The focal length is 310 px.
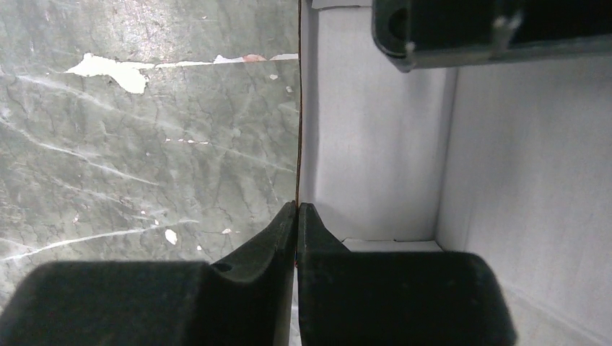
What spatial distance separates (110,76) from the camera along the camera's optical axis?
14.1cm

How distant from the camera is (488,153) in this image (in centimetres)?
13.0

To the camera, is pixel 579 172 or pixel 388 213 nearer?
pixel 579 172

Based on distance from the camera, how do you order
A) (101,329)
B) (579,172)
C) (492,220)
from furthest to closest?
(492,220) → (579,172) → (101,329)

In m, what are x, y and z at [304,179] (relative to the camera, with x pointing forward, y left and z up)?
(0.159, 0.003, -0.004)

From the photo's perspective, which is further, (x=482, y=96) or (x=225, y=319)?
(x=482, y=96)

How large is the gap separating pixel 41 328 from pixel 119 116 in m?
0.139

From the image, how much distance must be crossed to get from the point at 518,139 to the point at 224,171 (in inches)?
5.04

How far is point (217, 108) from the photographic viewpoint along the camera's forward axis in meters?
0.148

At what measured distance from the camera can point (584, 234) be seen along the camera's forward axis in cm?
9.6

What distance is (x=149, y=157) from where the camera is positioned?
0.497 feet

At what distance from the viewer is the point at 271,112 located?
0.151 m

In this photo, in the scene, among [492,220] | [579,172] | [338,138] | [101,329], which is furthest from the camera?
[338,138]

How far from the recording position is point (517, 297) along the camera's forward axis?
117mm

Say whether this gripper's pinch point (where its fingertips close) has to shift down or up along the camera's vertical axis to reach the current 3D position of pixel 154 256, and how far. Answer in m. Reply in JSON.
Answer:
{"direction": "down", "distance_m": 0.026}

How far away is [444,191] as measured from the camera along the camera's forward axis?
0.157 metres

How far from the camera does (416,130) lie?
15.3 cm

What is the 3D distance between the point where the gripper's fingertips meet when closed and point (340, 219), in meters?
0.026

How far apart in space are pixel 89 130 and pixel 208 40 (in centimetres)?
7.0

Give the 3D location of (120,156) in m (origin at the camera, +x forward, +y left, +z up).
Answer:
(0.150, 0.092, 0.007)

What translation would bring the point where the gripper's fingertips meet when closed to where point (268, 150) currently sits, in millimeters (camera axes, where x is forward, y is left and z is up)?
(6, 16, 29)

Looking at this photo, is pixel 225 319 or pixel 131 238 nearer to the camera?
pixel 225 319

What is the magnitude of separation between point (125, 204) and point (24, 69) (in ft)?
0.239

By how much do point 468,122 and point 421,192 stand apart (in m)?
0.041

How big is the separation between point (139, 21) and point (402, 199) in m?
0.148

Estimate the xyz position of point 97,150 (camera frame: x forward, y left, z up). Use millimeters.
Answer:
(148, 102, 10)

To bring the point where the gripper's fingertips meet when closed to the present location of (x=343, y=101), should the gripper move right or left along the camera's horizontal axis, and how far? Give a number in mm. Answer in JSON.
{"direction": "right", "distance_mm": 21}
